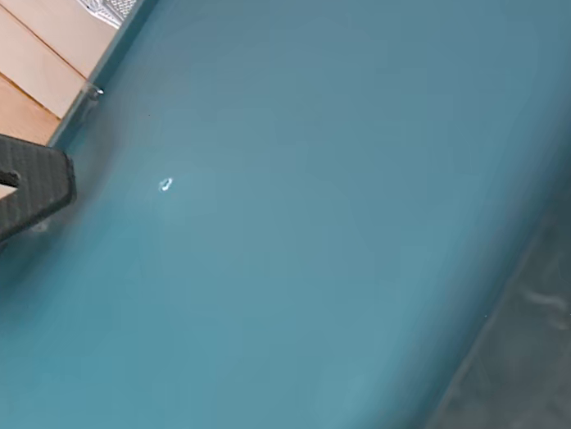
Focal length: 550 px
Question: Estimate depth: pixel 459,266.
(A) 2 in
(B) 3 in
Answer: B

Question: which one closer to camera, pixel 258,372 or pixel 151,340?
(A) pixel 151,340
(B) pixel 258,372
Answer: B

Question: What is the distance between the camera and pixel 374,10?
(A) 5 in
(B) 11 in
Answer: A

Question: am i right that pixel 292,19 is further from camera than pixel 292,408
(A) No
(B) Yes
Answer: B

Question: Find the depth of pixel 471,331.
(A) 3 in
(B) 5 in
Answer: A

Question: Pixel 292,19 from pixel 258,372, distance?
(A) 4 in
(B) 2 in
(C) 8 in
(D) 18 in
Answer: A

